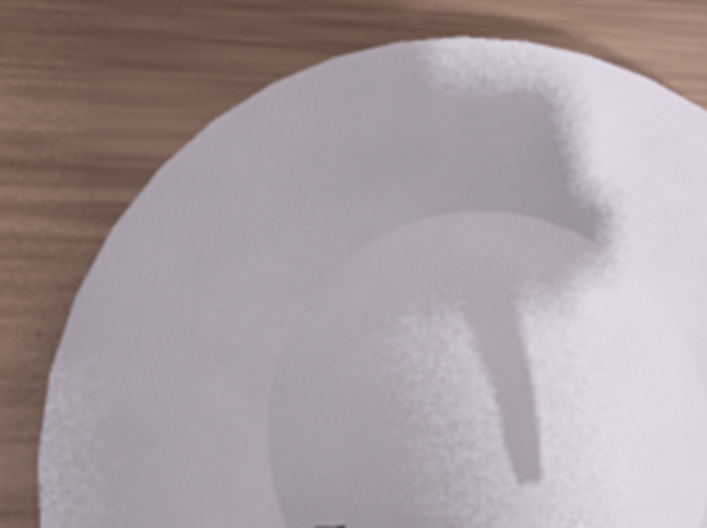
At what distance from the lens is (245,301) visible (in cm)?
16.5

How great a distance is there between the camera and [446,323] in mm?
167

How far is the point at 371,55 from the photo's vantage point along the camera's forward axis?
17.6 cm

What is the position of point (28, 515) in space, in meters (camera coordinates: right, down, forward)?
(-0.082, 0.065, 0.154)

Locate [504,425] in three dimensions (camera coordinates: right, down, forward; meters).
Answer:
(0.043, 0.046, 0.157)

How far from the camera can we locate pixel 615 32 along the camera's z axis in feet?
0.687

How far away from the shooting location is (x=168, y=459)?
0.481 ft

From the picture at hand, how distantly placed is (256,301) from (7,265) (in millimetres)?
71

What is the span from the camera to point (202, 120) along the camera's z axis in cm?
19.5

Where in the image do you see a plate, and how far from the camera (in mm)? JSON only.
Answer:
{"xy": [473, 407], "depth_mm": 159}

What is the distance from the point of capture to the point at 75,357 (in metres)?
0.146

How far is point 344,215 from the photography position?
0.575 feet

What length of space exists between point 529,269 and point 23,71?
0.166 metres
